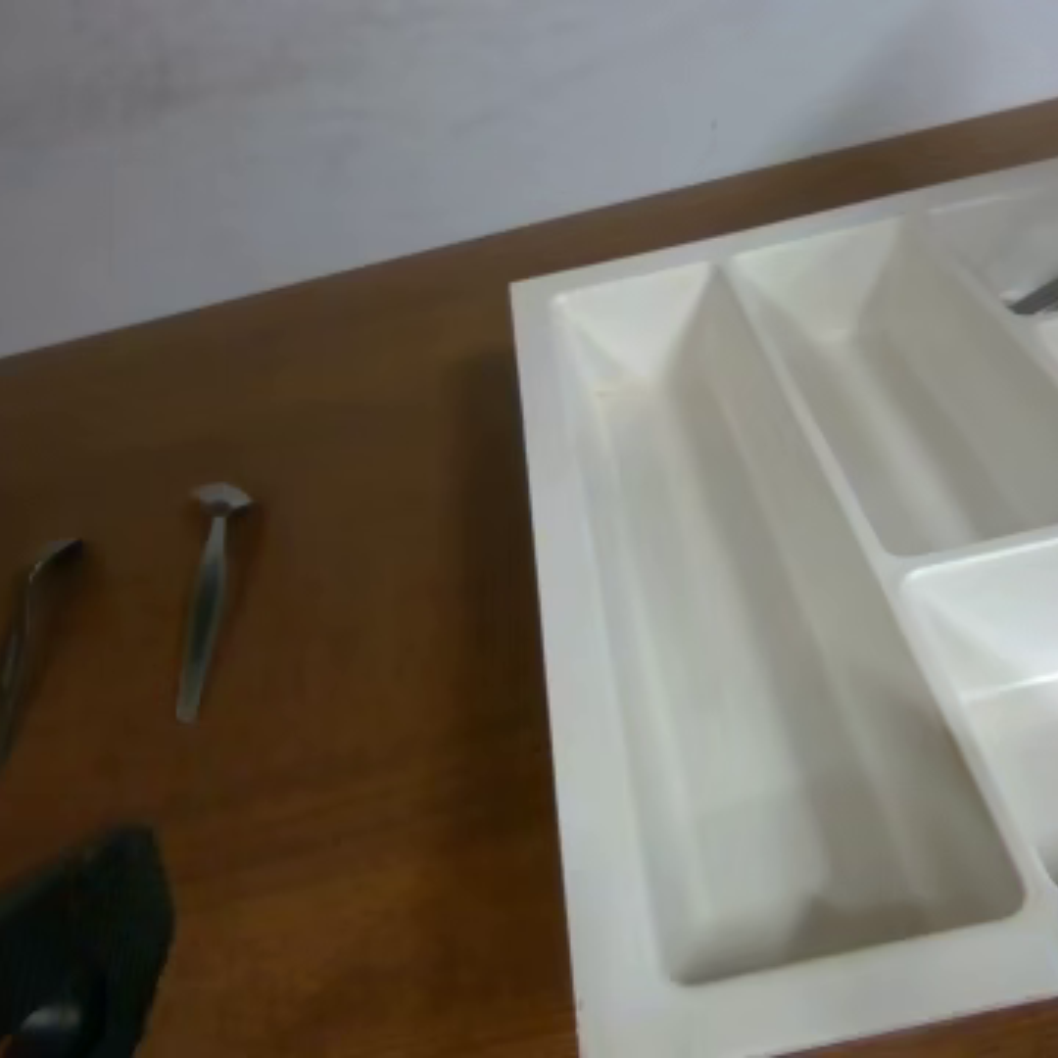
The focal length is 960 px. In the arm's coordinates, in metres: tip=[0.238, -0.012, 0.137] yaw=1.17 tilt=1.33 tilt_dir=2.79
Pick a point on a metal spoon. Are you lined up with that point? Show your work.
Metal spoon: at (221, 498)
Spot straight below the gripper: below the image
Offset right in the image ≈ -0.201 m
Offset up in the image ≈ 0.270 m
Image right, in the arm's axes = (cos(yaw), sin(yaw)) = (cos(1.17), sin(1.17)) = (0.390, 0.921)
Image up, in the arm's axes = (-sin(yaw), cos(yaw)) = (-0.921, 0.390)
Move = offset right * image right + offset up * image up = -0.201 * (0.390, 0.921) + 0.270 * (-0.921, 0.390) = (-0.327, -0.080) m
Goal = tip + move = (0.238, -0.012) + (-0.327, -0.080) = (-0.089, -0.092) m
Distance to move = sqrt((-0.327)^2 + (-0.080)^2) = 0.337 m
Lined up (within 0.02 m)? 0.337 >= 0.02, so no
